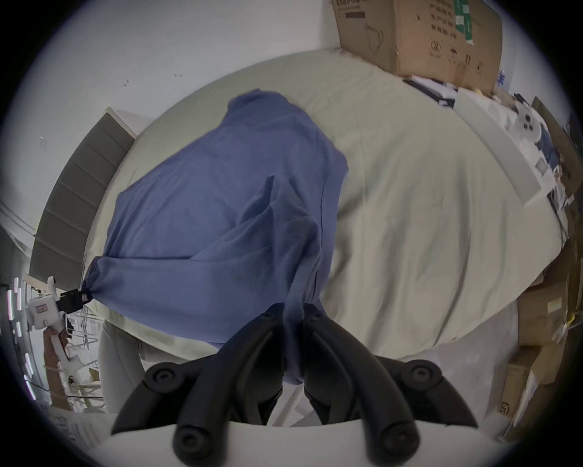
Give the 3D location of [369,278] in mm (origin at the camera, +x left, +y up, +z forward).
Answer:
(-75, -43, 150)

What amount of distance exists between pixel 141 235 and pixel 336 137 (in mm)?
395

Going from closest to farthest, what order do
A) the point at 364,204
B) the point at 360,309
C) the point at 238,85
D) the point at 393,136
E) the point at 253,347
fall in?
the point at 253,347 < the point at 360,309 < the point at 364,204 < the point at 393,136 < the point at 238,85

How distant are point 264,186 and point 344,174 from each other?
0.103m

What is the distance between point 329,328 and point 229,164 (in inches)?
10.72

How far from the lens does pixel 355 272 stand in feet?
0.511

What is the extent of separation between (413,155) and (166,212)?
41.6cm

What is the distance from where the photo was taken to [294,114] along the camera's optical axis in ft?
0.898

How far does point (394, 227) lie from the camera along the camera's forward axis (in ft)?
0.530

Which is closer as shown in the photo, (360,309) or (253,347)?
(253,347)

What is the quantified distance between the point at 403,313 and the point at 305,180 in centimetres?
18.6

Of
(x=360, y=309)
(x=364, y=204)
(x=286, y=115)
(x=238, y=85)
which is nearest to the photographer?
(x=360, y=309)

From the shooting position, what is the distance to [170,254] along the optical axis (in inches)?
8.87

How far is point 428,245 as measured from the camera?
14.4 centimetres

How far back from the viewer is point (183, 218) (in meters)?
0.248

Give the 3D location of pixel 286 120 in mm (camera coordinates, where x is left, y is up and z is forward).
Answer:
(9, 206, 271)

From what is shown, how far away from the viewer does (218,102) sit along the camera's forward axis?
42.3cm

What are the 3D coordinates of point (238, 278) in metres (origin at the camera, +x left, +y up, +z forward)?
(0.059, -0.050, 0.182)

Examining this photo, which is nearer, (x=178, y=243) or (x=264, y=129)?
(x=178, y=243)

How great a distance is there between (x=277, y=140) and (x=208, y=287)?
0.239m

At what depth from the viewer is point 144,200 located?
0.994ft

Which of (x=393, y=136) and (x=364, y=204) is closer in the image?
(x=364, y=204)

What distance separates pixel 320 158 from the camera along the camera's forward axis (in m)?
0.222
